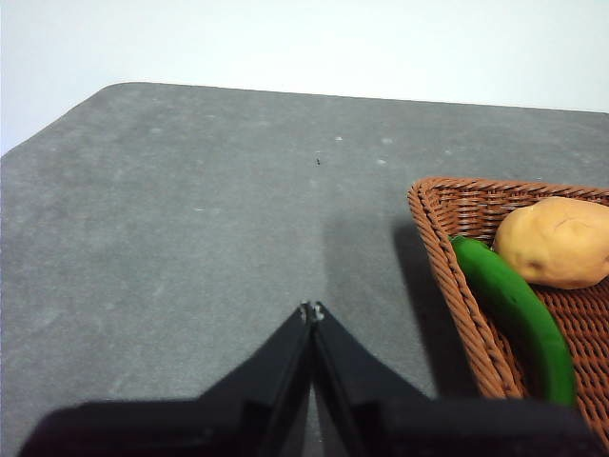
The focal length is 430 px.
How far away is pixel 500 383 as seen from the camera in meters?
0.198

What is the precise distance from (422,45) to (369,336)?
0.582 m

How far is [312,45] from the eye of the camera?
0.707m

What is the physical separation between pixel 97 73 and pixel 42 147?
10.69 inches

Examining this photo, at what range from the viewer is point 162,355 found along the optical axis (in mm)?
266

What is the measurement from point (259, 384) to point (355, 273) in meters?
0.267

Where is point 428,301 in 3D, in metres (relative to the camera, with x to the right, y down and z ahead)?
(0.088, 0.054, 0.325)

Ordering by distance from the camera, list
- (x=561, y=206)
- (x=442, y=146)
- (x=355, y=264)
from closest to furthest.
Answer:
(x=561, y=206), (x=355, y=264), (x=442, y=146)

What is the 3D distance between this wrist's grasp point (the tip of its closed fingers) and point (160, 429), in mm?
82

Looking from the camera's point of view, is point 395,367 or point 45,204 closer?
point 395,367

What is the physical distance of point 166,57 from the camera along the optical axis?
2.319 feet

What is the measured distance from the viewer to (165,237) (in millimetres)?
369

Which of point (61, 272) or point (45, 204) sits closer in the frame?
point (61, 272)

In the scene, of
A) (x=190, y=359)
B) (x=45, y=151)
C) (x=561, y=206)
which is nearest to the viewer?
(x=190, y=359)

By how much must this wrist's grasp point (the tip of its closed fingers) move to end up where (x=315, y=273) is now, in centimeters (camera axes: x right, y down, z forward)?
(0.3, 0.9, 21.0)

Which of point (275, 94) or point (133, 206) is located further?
point (275, 94)

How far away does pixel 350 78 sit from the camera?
740 millimetres

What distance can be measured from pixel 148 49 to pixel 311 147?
1.141ft

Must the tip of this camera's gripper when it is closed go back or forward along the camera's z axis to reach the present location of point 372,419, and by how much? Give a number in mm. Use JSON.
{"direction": "back", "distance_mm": 73}

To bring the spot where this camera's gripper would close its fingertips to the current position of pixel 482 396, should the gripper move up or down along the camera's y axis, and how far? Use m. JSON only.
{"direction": "down", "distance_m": 0.049}

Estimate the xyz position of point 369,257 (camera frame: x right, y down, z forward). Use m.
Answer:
(0.049, 0.024, 0.367)

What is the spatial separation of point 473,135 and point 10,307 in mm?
593

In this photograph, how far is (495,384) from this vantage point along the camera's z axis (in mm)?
197

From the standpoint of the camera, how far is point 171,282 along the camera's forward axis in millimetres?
323

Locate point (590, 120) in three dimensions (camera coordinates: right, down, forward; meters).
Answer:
(0.475, -0.185, 0.739)

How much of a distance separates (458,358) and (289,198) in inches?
9.06

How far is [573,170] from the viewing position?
0.553 metres
